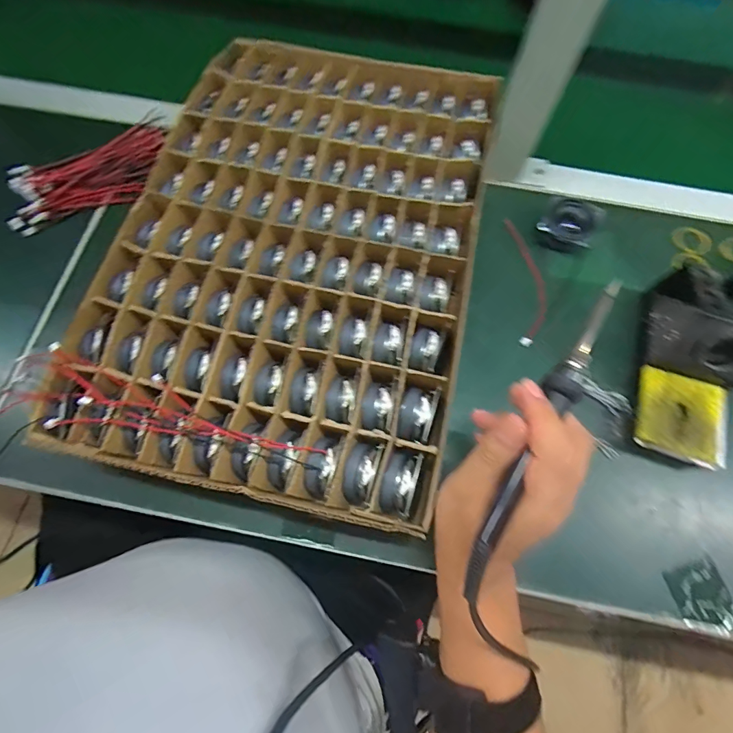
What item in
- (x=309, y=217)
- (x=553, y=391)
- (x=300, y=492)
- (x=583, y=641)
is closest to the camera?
(x=553, y=391)

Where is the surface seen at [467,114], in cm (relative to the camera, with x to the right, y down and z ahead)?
(10.2, -25.6, 41.1)

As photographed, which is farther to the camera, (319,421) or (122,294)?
(122,294)

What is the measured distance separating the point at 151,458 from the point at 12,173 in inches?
12.34

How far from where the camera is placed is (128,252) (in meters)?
0.337

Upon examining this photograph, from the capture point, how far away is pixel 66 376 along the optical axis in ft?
0.978

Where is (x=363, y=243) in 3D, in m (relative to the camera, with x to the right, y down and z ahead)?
(-0.003, -0.106, 0.349)

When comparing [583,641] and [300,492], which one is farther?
[583,641]

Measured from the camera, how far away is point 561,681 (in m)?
0.916

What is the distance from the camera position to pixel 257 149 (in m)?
0.378

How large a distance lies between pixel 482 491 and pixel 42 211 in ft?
1.476

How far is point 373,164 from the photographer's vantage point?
381mm

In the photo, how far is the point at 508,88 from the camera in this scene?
1.243 ft

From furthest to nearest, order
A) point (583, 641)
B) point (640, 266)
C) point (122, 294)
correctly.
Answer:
point (583, 641), point (640, 266), point (122, 294)

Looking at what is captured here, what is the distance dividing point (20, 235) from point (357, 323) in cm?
34.6

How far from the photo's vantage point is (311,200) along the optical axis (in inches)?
14.28

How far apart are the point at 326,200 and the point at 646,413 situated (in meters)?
0.326

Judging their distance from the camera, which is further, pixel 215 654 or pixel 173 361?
pixel 173 361

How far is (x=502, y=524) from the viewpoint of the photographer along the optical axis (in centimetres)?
23.3

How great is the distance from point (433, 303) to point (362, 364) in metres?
0.082

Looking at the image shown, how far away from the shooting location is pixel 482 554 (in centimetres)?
23.0

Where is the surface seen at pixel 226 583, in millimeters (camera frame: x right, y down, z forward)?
(-108, 167, 310)

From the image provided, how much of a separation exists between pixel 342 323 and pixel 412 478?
0.439 ft
